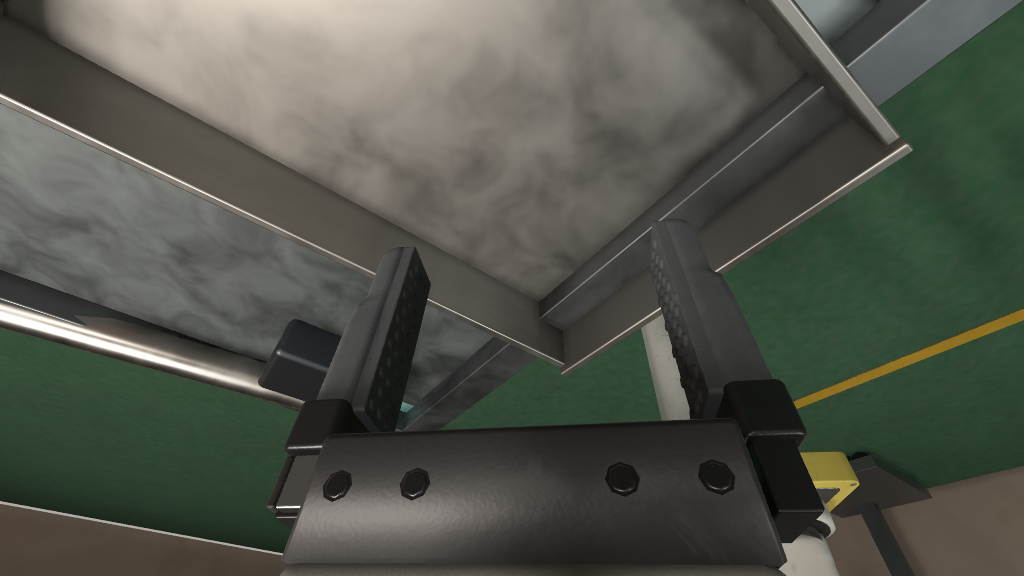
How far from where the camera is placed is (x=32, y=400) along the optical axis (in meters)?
2.514

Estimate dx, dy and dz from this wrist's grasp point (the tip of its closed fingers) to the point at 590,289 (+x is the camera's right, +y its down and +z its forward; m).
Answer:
(0.064, 0.011, 0.251)

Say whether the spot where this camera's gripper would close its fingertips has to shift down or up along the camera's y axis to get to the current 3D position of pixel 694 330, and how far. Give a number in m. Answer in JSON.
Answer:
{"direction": "down", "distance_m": 0.019}

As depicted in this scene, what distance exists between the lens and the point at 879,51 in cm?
23.8

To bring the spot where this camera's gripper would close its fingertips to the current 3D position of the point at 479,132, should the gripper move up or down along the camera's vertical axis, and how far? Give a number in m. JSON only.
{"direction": "up", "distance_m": 0.101}

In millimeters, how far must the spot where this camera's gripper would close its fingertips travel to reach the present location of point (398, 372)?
52

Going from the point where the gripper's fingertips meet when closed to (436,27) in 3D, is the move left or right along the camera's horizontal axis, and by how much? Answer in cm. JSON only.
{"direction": "left", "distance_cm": 5.2}

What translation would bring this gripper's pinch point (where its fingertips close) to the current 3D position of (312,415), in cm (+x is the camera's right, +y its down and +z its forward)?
(-4.7, 3.6, -4.3)

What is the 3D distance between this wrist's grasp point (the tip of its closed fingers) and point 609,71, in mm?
199

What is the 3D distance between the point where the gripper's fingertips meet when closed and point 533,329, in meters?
0.272

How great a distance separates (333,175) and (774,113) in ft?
1.037

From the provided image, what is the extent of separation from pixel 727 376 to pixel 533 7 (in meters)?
0.248

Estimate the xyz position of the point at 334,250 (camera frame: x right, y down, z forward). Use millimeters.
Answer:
(-130, -27, 311)

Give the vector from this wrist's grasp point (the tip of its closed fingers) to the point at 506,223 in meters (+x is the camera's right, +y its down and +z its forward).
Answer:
(-0.011, -0.044, 0.230)

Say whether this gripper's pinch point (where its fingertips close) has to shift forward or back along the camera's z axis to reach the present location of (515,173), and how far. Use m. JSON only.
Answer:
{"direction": "forward", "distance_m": 0.196}

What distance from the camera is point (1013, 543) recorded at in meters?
2.498

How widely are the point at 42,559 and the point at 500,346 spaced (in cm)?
613.9

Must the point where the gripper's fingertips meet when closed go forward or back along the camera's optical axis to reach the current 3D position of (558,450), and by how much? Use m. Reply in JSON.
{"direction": "back", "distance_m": 0.064}

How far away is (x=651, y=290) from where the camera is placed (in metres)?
0.342

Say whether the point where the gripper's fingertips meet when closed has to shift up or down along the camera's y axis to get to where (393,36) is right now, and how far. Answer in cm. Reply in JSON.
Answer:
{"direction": "up", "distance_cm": 14.5}
